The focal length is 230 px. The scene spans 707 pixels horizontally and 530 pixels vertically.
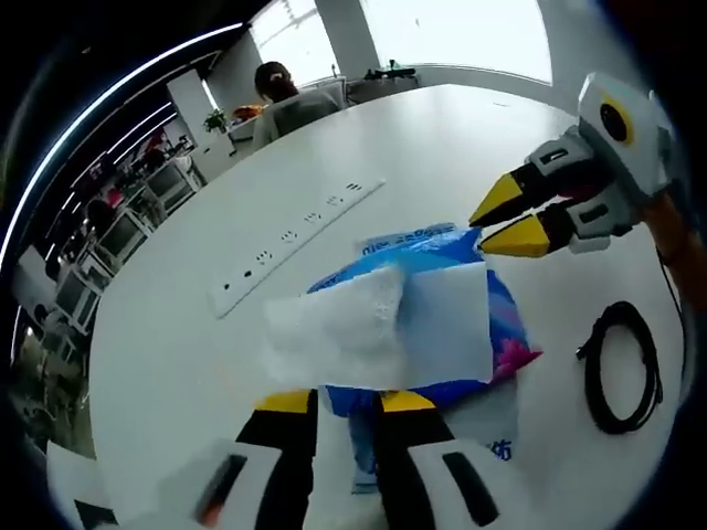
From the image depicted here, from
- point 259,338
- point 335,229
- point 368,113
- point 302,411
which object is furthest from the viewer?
point 368,113

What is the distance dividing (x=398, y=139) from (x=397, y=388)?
1.647 ft

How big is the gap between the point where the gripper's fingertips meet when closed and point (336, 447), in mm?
72

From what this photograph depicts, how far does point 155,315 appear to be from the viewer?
0.288m

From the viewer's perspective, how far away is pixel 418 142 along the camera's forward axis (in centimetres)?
40.7

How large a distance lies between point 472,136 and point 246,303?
54.2 cm

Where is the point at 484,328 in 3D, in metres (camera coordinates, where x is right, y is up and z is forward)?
(0.061, -0.022, 0.092)

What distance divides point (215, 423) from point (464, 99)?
3.945 feet

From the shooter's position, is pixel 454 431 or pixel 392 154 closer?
pixel 454 431

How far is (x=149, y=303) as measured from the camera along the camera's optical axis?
1.032ft

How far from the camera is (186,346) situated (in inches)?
9.06

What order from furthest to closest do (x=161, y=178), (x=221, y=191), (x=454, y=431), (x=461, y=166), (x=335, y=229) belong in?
(x=161, y=178) → (x=221, y=191) → (x=461, y=166) → (x=335, y=229) → (x=454, y=431)

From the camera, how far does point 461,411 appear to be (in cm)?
12.2

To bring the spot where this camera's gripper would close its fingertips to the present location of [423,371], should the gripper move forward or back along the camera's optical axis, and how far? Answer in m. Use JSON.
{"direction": "back", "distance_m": 0.025}

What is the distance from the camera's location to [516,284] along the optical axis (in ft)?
0.580

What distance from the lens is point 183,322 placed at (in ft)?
0.837

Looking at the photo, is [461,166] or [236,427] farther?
[461,166]

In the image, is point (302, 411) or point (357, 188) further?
point (357, 188)

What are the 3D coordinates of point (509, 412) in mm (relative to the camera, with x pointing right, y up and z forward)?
(115, -95, 118)

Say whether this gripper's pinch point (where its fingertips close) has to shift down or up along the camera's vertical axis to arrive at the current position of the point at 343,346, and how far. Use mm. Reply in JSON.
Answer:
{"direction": "up", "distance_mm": 23}

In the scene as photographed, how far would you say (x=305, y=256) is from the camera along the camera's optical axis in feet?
0.874

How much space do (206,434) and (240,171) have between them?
26.22 inches

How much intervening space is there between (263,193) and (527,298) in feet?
1.497

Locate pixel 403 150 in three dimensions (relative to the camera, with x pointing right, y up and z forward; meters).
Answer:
(0.104, 0.250, 0.393)

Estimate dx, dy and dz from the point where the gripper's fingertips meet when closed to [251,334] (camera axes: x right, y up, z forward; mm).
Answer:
(-97, -4, 94)

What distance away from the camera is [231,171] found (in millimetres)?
627

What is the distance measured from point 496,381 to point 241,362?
218 millimetres
